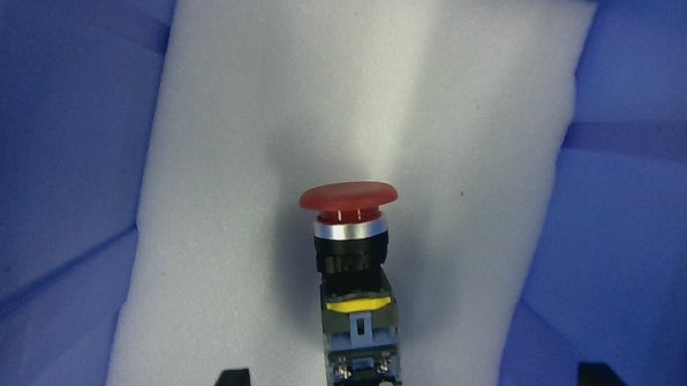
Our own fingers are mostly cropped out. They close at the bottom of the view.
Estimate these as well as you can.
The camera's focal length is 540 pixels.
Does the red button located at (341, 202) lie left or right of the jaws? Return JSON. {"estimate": "left"}
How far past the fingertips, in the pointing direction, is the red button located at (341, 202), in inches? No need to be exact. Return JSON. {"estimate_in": 2}
